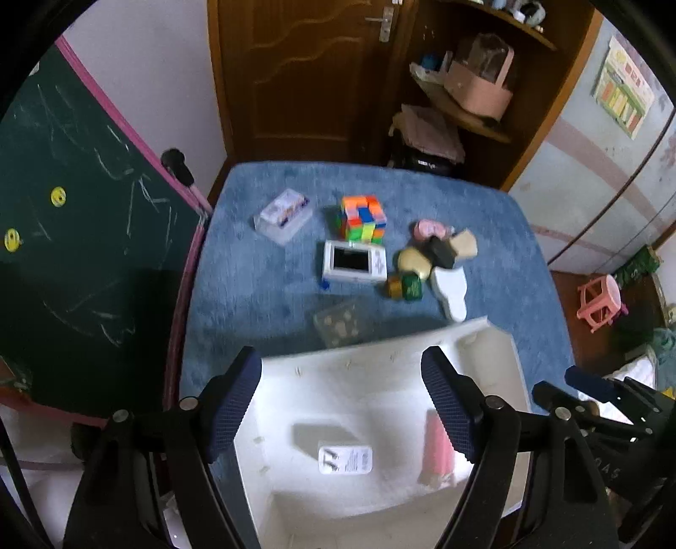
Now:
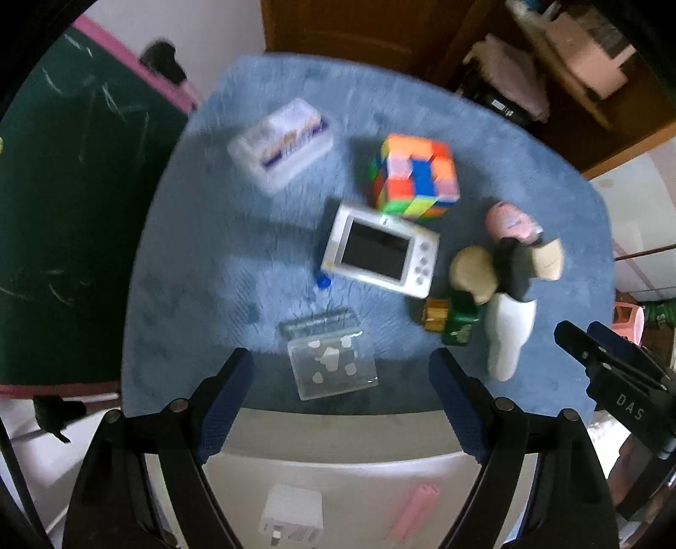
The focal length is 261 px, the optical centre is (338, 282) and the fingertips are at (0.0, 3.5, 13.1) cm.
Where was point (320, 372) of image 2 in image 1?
[336, 338]
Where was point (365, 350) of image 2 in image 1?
[360, 319]
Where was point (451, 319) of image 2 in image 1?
[404, 284]
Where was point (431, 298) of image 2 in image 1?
[389, 278]
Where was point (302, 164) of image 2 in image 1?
[298, 225]
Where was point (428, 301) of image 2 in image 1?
[388, 281]
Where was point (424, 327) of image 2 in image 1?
[393, 298]
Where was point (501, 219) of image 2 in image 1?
[423, 230]
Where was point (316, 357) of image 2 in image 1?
[331, 329]
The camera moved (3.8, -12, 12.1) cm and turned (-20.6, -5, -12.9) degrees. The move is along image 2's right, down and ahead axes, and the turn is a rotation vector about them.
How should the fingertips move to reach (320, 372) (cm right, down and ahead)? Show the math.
In image 1: (336, 338)
Lens distortion: small
Corrected for the turn = (336, 338) rotated by (20.6, 5, 12.9) degrees = (357, 245)
Parallax in y = 245 − 372 = -127 px
Pixels from centre = 245 − 282 = -37 px
Depth = (focal length × move down − pixels from centre × move ahead) / parallax = (261 × (-12) − (-37) × 12.1) / (-127) = (-3132 − (-447.7)) / (-127) = -2684.3 / (-127) = 21.1 cm
Right of the camera ≈ -1.5 cm
Down from the camera ≈ 7.7 cm
From the fingertips = (right, down, depth) − fingertips = (-1.5, 7.7, 21.1) − (0.0, 3.5, 13.1) = (-1.5, 4.2, 8.0) cm
Between the fingers? no
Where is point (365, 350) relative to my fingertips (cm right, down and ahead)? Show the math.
In image 1: (360, 319)
Lens distortion: small
Corrected for the turn = (360, 319) rotated by (20.6, 5, 12.9) degrees = (385, 231)
Parallax in y = 231 − 350 = -119 px
Pixels from centre = 231 − 282 = -51 px
Depth = (focal length × move down − pixels from centre × move ahead) / parallax = (261 × (-12) − (-51) × 12.1) / (-119) = (-3132 − (-617.1)) / (-119) = -2514.9 / (-119) = 21.1 cm
Right of the camera ≈ 2.2 cm
Down from the camera ≈ 5.7 cm
From the fingertips = (right, down, depth) − fingertips = (2.2, 5.7, 21.1) − (0.0, 3.5, 13.1) = (2.2, 2.2, 8.0) cm
Between the fingers? no
